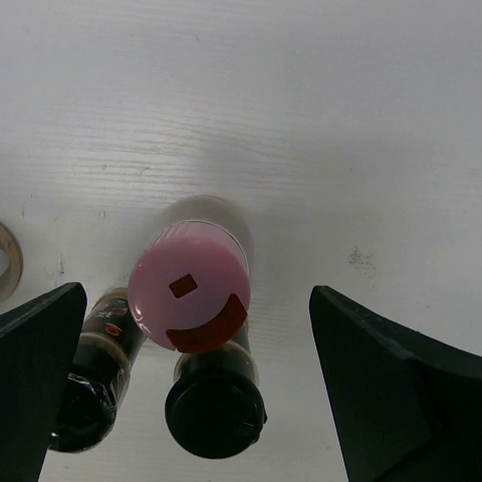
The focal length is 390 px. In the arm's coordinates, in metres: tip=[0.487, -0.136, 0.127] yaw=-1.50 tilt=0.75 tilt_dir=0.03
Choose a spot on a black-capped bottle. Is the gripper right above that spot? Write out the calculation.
Black-capped bottle: pixel (215, 410)
Going straight down, the gripper lands at: (197, 291)
Error right in the image ≈ 0.007 m
Error up in the image ≈ -0.049 m
Image right, in the arm's axes = (cos(yaw), sin(yaw)) = (cos(-1.50), sin(-1.50)) = (0.071, -0.997)
Image up, in the arm's axes = (-sin(yaw), cos(yaw)) = (0.997, 0.071)
Move = error right × image right + error up × image up = 0.007 × (0.071, -0.997) + (-0.049) × (0.997, 0.071) = (-0.048, -0.010) m
Goal = tip + move = (0.487, -0.136) + (-0.048, -0.010) = (0.439, -0.146) m
Distance to move = √((-0.048)² + (-0.010)²) = 0.049 m
Lined up (within 0.02 m)? 0.049 ≥ 0.02, so no
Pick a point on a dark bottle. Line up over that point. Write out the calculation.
Dark bottle: pixel (95, 377)
Going straight down, the gripper lands at: (197, 291)
Error right in the image ≈ -0.042 m
Error up in the image ≈ -0.036 m
Image right, in the arm's axes = (cos(yaw), sin(yaw)) = (cos(-1.50), sin(-1.50)) = (0.071, -0.997)
Image up, in the arm's axes = (-sin(yaw), cos(yaw)) = (0.997, 0.071)
Move = error right × image right + error up × image up = -0.042 × (0.071, -0.997) + (-0.036) × (0.997, 0.071) = (-0.039, 0.039) m
Goal = tip + move = (0.487, -0.136) + (-0.039, 0.039) = (0.448, -0.097) m
Distance to move = √((-0.039)² + 0.039²) = 0.055 m
Lined up already (within 0.02 m)? 0.055 ≥ 0.02, so no
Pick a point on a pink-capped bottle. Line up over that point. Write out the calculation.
Pink-capped bottle: pixel (189, 298)
Going straight down, the gripper lands at: (197, 291)
Error right in the image ≈ -0.003 m
Error up in the image ≈ -0.002 m
Image right, in the arm's axes = (cos(yaw), sin(yaw)) = (cos(-1.50), sin(-1.50)) = (0.071, -0.997)
Image up, in the arm's axes = (-sin(yaw), cos(yaw)) = (0.997, 0.071)
Move = error right × image right + error up × image up = -0.003 × (0.071, -0.997) + (-0.002) × (0.997, 0.071) = (-0.002, 0.003) m
Goal = tip + move = (0.487, -0.136) + (-0.002, 0.003) = (0.485, -0.133) m
Distance to move = √((-0.002)² + 0.003²) = 0.004 m
Lined up already (within 0.02 m)? 0.004 < 0.02, so yes
